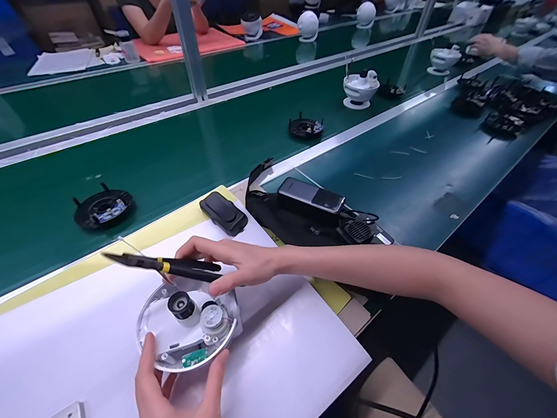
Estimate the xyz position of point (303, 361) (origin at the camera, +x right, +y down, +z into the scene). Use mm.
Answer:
(34, 208, 331)

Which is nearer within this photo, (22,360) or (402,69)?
(22,360)

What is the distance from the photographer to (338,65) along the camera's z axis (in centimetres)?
83.3

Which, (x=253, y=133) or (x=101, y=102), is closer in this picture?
(x=253, y=133)

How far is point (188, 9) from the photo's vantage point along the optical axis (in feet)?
2.23

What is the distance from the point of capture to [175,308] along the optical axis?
0.27m

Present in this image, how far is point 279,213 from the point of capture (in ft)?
1.58

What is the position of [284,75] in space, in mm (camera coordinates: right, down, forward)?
(23, -511, 937)

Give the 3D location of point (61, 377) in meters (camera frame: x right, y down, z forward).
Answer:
(-0.314, 0.245, 0.352)

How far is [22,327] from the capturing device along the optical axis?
1.181ft

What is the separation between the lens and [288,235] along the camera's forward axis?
1.454 feet

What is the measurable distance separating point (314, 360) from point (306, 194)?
275mm

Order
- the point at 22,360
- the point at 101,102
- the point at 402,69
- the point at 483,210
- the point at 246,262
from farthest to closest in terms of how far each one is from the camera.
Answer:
1. the point at 402,69
2. the point at 101,102
3. the point at 483,210
4. the point at 22,360
5. the point at 246,262

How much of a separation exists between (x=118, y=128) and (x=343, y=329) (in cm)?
80.7

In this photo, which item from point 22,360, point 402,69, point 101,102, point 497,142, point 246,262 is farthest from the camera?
point 402,69

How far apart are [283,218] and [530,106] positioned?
3.418 feet

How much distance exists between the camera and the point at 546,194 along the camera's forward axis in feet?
3.32

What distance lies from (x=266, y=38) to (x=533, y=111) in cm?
127.6

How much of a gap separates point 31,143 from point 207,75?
109.3 centimetres

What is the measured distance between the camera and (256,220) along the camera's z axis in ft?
1.53

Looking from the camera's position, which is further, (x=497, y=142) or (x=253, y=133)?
(x=253, y=133)

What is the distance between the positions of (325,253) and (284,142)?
2.556 feet

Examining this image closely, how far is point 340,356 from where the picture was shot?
331 millimetres
